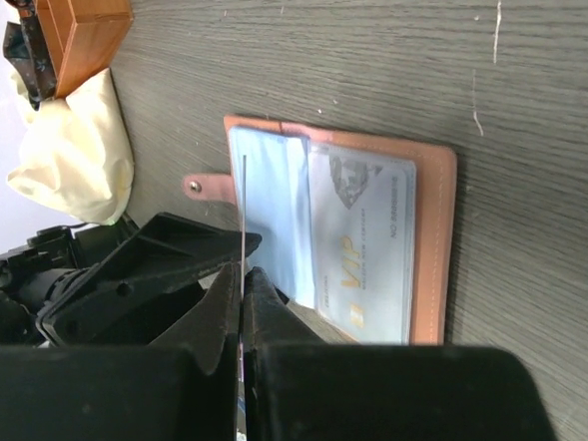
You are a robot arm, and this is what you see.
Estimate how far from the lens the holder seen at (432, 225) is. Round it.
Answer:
6 in.
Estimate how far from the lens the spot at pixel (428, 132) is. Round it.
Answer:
6 in.
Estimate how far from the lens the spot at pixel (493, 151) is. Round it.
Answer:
6 in.
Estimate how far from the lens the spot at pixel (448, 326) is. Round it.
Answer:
7 in.
